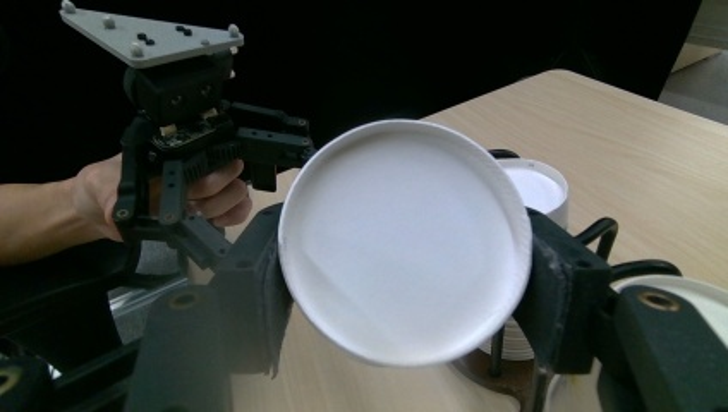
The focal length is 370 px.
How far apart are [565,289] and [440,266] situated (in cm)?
2.5

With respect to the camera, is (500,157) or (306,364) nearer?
(500,157)

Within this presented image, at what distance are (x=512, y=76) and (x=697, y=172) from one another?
2.845 feet

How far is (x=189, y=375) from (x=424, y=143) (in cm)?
6.3

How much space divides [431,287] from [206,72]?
0.635 ft

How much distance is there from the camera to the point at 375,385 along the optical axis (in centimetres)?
27.2

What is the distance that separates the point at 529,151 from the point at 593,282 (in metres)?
0.410

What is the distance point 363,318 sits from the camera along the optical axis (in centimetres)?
7.9

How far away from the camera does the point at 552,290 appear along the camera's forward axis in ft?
0.249

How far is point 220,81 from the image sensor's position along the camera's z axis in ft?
0.741

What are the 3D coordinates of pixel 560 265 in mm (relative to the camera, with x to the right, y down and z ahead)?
(39, 12, 74)

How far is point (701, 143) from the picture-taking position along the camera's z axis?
387 mm

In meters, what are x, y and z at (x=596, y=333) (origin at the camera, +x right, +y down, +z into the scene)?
(0.045, 0.025, 0.071)

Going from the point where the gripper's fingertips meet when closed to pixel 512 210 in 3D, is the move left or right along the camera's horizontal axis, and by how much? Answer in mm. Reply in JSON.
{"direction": "right", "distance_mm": 24}

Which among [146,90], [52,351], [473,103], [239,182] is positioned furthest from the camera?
[473,103]

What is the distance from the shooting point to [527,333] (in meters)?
0.086

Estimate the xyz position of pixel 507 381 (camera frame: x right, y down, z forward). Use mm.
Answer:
(94, 115, 242)

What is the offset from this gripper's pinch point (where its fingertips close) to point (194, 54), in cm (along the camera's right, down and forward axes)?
(-9.9, -8.8, 8.6)

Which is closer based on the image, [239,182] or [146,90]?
[146,90]

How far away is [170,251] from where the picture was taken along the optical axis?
148.5 cm

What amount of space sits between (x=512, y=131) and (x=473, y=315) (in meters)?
0.449

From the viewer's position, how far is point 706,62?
1.654 m

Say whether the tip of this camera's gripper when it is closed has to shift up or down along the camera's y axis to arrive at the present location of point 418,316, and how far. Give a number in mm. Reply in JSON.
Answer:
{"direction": "down", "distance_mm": 17}

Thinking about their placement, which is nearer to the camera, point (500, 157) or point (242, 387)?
point (500, 157)

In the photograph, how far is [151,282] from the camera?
131.5cm

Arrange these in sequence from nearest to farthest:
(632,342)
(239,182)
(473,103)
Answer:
(632,342) → (239,182) → (473,103)

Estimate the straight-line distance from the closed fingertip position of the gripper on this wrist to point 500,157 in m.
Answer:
0.154
